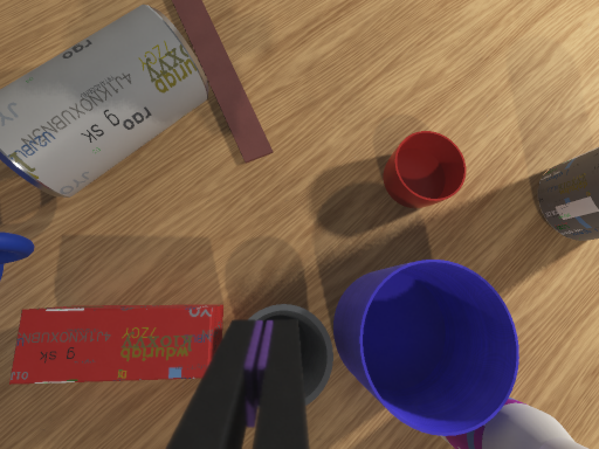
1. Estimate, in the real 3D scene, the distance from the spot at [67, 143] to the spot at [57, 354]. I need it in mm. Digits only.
113
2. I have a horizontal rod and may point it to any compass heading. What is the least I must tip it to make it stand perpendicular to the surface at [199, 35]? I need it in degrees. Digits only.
90
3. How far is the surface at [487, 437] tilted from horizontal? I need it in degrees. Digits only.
90
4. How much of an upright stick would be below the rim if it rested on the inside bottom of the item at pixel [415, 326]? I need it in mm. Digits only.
66
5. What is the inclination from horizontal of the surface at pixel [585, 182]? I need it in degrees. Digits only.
90
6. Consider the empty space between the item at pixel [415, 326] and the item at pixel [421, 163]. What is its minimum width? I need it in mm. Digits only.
48
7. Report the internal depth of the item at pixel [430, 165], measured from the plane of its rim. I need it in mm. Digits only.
23
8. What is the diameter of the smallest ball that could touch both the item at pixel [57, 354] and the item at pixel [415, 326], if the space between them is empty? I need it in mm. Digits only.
76
